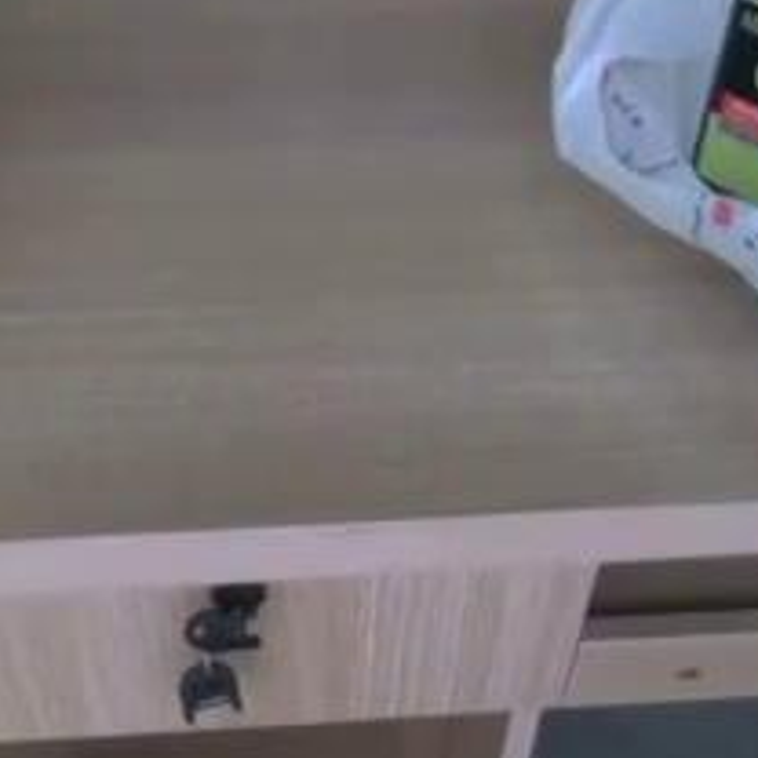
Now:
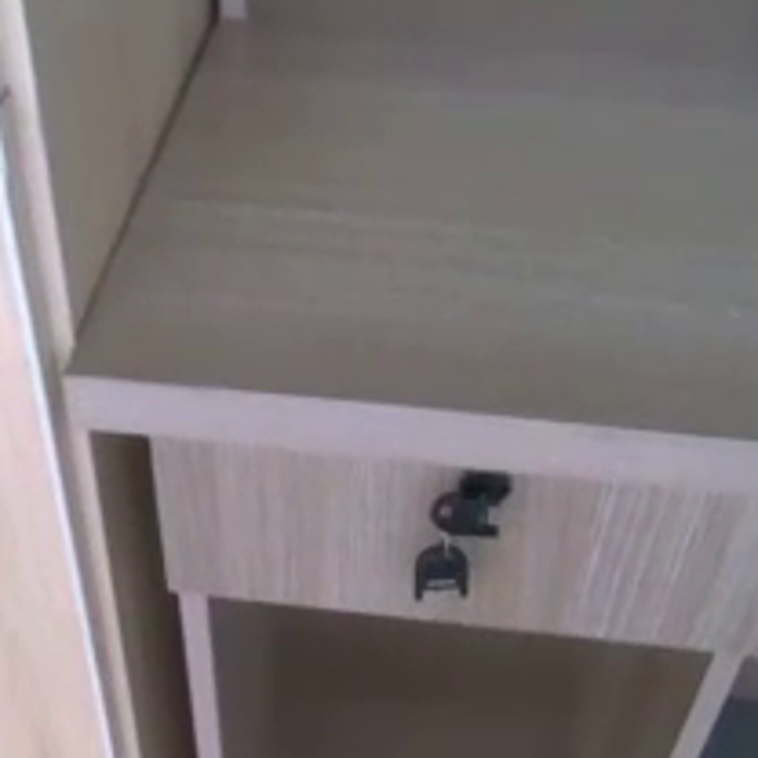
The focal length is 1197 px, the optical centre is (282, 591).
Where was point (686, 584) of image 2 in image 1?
[469, 653]
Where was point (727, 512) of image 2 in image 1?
[494, 582]
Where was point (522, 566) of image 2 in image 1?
[295, 665]
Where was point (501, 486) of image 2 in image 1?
[255, 595]
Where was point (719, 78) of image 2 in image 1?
[424, 107]
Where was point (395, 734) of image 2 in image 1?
out of view
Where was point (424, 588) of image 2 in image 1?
[194, 708]
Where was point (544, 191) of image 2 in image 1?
[258, 257]
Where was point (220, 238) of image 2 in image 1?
out of view
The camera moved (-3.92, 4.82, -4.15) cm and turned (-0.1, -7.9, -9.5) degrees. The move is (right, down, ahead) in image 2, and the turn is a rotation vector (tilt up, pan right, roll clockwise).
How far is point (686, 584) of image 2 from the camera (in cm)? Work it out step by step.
Match in image 1: (469, 653)
Lens distortion: small
Corrected for the turn = (469, 653) rotated by (0.1, 7.9, 9.5) degrees = (629, 698)
Disparity in y = 698 - 584 = 114 px
Pixels from centre = 698 - 591 = 107 px
Depth = (focal length · move down - pixels from centre · move ahead) / disparity = (1197 · 4.82 - 107 · (-4.15)) / 114 = (5769.54 - (-444.05)) / 114 = 6213.59 / 114 = 54.5 cm
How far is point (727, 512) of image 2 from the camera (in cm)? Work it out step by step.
Match in image 1: (494, 582)
Lens distortion: small
Corrected for the turn = (494, 582) rotated by (0.1, 7.9, 9.5) degrees = (668, 630)
Disparity in y = 630 - 512 = 118 px
Pixels from centre = 630 - 591 = 39 px
Depth = (focal length · move down - pixels from centre · move ahead) / disparity = (1197 · 4.82 - 39 · (-4.15)) / 118 = (5769.54 - (-161.85)) / 118 = 5931.39 / 118 = 50.3 cm
